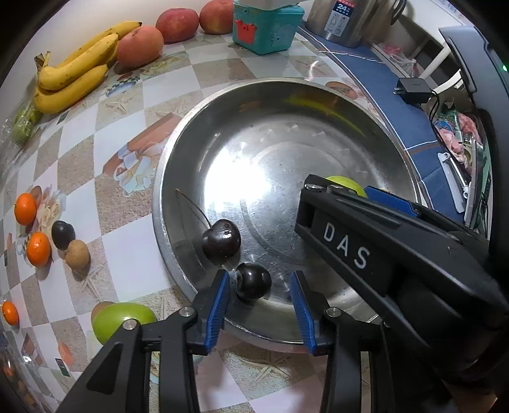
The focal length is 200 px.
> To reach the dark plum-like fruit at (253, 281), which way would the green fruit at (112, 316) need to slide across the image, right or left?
right
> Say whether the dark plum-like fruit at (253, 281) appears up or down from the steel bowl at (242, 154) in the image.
down
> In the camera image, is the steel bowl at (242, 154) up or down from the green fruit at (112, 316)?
up
